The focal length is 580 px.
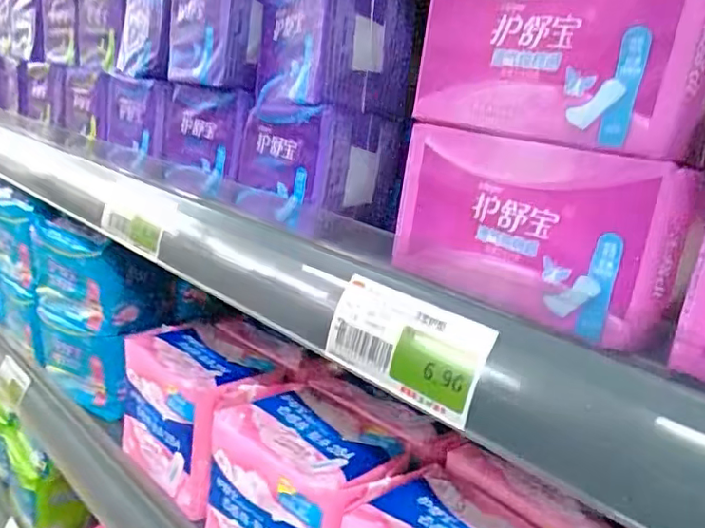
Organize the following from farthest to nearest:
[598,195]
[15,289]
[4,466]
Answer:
[4,466] → [15,289] → [598,195]

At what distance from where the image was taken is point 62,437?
0.586 metres

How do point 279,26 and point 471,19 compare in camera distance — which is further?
point 279,26

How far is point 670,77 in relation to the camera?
169 mm

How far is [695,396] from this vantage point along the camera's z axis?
17.1 cm

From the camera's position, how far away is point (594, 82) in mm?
188

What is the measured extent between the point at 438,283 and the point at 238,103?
0.554 ft

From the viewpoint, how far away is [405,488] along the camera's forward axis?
340mm

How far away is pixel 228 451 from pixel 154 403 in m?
0.110

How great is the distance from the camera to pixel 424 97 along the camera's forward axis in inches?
9.54

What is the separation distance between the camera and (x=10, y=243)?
0.642m

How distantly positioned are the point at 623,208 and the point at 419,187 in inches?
3.51

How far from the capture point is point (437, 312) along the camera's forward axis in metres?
0.233

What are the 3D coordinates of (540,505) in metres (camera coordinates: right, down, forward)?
(0.111, 0.143, 0.332)

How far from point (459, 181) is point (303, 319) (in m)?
0.111

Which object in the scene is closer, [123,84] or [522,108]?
[522,108]

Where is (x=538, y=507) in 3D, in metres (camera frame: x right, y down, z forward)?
(0.110, 0.144, 0.331)

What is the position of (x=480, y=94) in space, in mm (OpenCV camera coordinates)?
(50, -66, 223)

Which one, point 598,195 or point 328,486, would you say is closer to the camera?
point 598,195

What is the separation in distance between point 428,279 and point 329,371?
25.4 cm

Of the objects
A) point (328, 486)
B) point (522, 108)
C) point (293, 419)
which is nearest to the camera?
point (522, 108)

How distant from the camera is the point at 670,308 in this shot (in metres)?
0.180

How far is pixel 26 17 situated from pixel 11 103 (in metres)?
0.088
